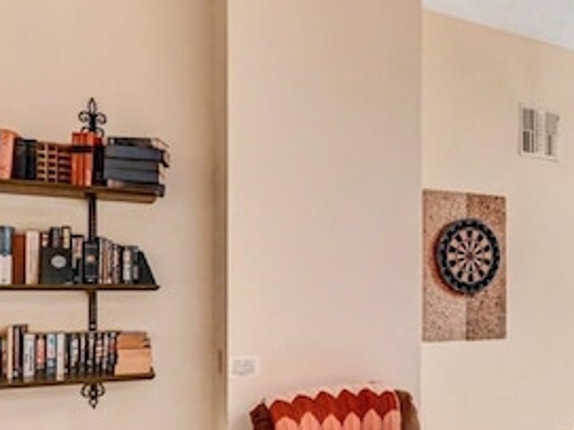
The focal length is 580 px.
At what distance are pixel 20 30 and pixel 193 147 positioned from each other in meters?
0.80

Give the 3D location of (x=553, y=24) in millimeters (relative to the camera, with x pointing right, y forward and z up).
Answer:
(1663, 3535, 1182)

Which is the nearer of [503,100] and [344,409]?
[344,409]

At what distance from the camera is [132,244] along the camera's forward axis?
284cm

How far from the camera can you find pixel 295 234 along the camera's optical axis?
2.62 metres

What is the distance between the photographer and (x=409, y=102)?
2.86 metres

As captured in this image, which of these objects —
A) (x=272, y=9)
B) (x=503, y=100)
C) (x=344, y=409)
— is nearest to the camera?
(x=344, y=409)

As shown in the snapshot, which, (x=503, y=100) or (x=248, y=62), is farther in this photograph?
(x=503, y=100)

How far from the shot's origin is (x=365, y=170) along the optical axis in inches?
109

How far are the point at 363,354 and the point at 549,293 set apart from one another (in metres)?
1.62

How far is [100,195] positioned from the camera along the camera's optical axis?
277cm

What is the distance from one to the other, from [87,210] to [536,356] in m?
2.67

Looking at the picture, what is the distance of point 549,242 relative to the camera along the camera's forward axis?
356 cm

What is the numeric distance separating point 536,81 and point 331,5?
5.29ft

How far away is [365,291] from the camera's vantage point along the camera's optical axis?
269cm

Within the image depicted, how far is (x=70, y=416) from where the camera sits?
271 cm

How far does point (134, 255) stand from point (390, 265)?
1.14 metres

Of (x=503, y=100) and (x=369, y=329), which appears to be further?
(x=503, y=100)

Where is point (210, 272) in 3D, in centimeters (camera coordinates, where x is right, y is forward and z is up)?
(-34, 294, -29)

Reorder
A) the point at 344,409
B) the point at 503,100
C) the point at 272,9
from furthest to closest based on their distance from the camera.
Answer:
the point at 503,100 > the point at 272,9 > the point at 344,409

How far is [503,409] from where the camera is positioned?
10.9 feet

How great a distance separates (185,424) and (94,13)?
1.89m

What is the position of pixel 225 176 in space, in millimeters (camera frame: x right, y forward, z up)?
(-235, 2665, 148)
